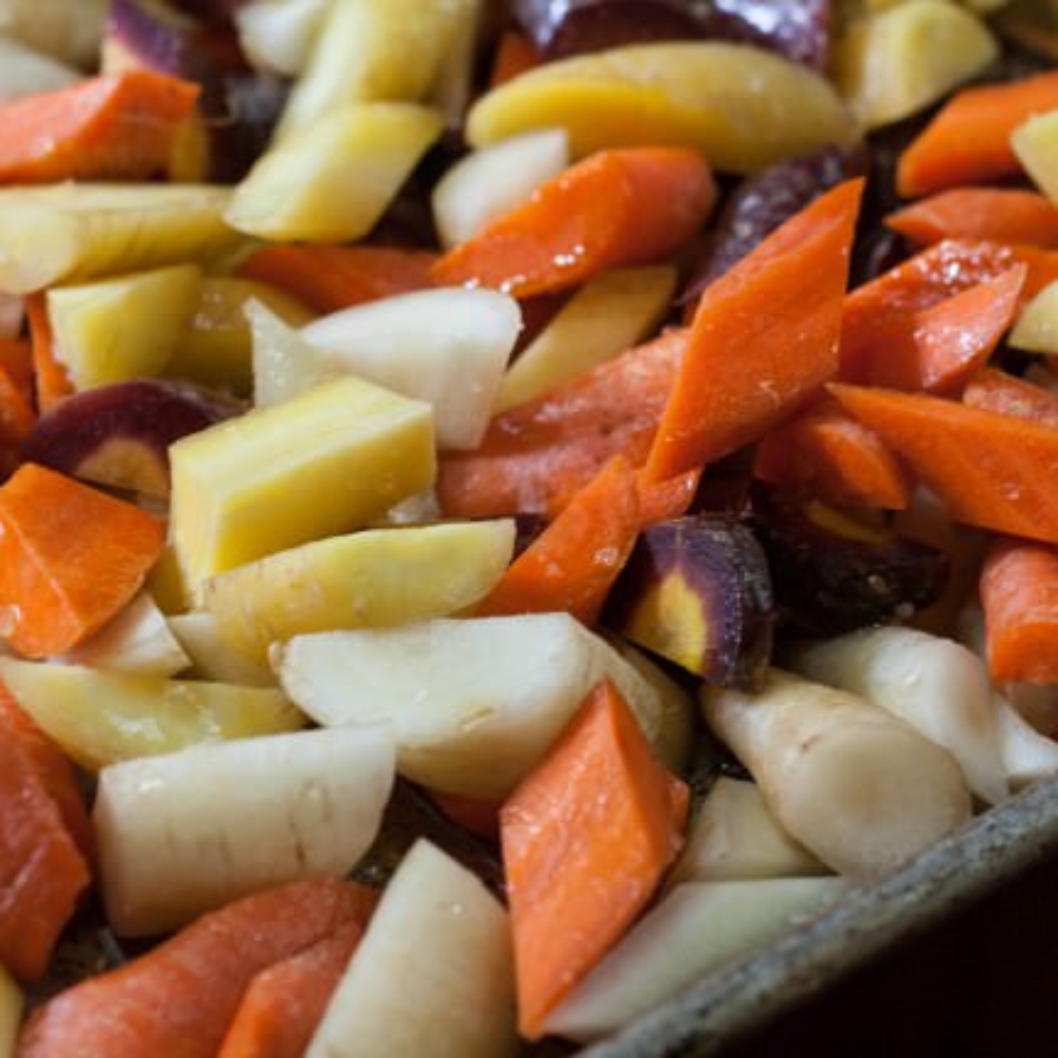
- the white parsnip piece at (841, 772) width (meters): 0.018
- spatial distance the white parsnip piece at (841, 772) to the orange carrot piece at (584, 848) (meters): 0.031
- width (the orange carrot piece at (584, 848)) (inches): 0.7
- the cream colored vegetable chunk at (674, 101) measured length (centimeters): 5.5
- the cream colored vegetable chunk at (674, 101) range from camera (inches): 16.8
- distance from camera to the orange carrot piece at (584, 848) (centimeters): 31.8
